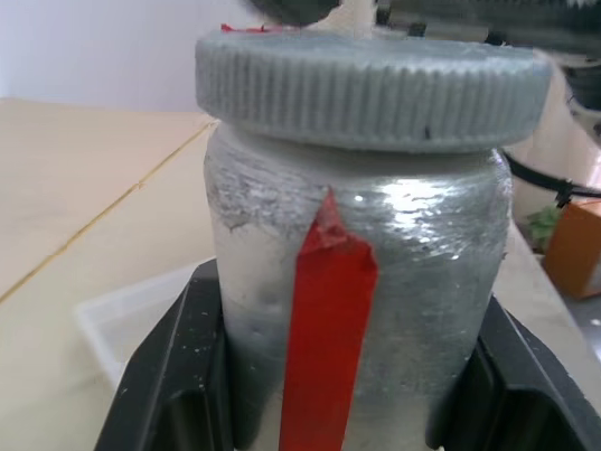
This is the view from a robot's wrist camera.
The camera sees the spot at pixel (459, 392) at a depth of 6.9 cm.
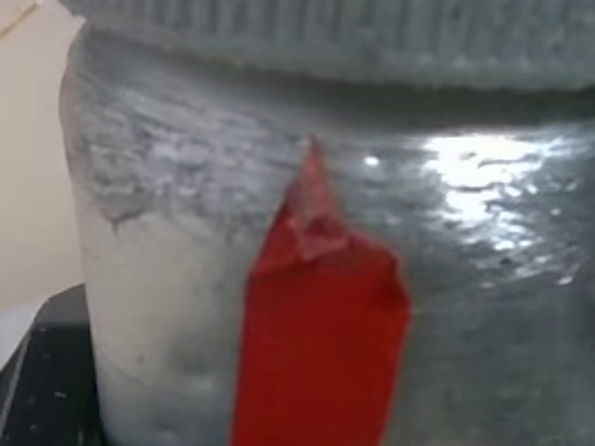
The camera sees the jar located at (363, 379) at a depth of 5.6 cm.
